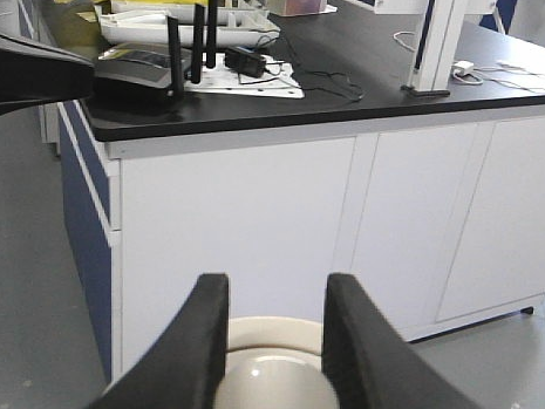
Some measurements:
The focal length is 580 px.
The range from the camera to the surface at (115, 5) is 1.41 m.
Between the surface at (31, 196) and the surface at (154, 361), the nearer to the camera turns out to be the surface at (154, 361).
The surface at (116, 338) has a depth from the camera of 1.20 m.
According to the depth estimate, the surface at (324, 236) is 1.29 m from the camera.
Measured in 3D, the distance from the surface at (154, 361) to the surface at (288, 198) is 1.11 m.
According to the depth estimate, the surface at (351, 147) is 1.19 m from the camera.
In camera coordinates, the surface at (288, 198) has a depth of 1.19 m.
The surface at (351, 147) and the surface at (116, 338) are 0.62 m apart.
